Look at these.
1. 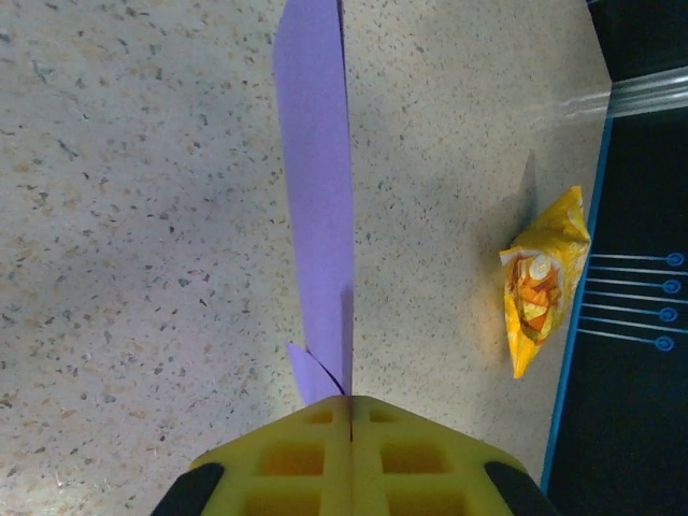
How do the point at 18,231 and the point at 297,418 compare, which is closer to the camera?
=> the point at 297,418
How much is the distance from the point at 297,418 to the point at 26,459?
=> roughly 11.2 cm
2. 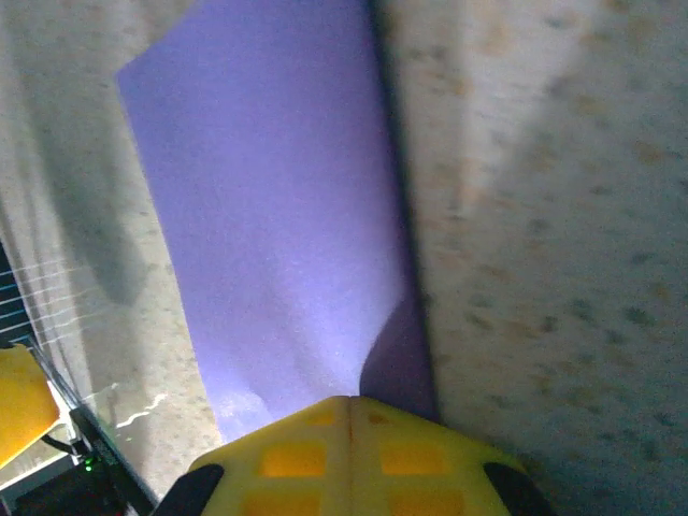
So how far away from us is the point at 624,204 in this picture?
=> roughly 4.7 cm
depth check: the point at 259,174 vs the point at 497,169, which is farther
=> the point at 259,174
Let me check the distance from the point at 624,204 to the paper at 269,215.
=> roughly 6.7 cm
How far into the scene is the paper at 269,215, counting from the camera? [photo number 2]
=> roughly 9.4 cm
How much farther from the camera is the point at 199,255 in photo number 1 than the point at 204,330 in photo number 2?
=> 3.2 cm
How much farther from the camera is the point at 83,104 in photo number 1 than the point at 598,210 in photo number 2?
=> 8.8 cm
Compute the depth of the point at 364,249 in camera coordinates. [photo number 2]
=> roughly 7.6 cm
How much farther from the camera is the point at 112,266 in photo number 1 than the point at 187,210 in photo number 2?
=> 2.5 cm
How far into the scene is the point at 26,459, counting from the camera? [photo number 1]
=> roughly 13.2 cm
